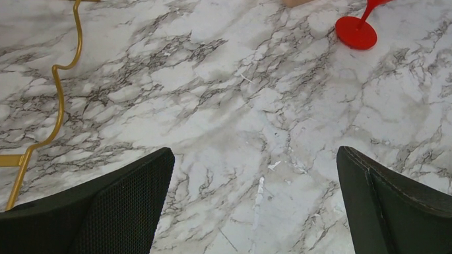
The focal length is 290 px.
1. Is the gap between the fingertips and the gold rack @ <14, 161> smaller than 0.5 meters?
yep
